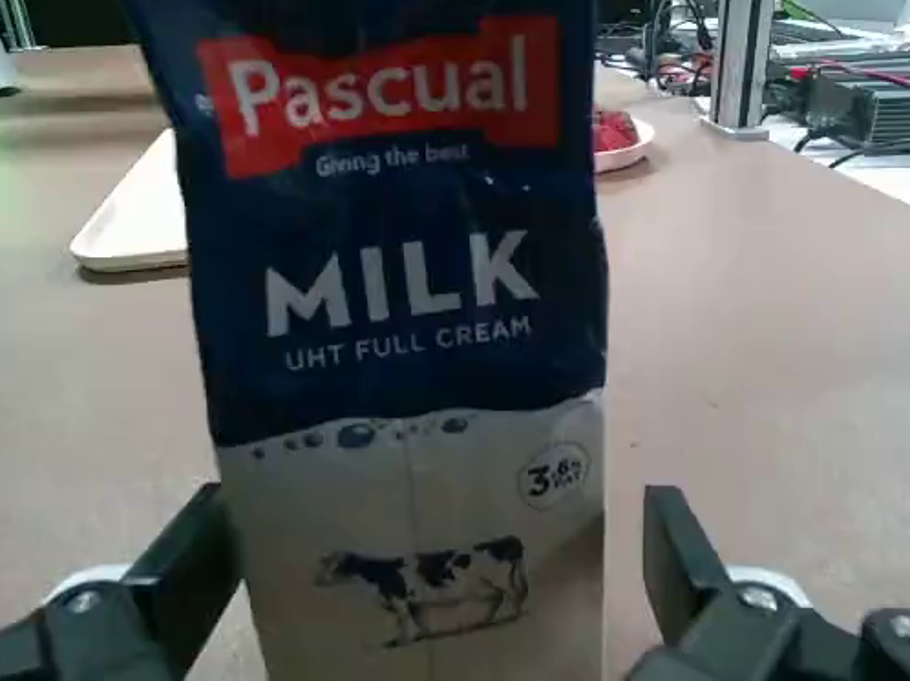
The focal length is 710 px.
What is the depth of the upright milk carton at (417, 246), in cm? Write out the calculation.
Physical size: about 6.5 cm
Opposite edges: (191, 250), (604, 244)
Size in pixels = sqrt((604 - 191)^2 + (250 - 244)^2) = 413 px
Distance = focal length * physical size / size in pixels = 710 * 6.5 / 413 = 11.2 cm
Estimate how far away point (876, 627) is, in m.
0.091
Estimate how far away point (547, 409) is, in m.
0.124
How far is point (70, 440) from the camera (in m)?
0.289
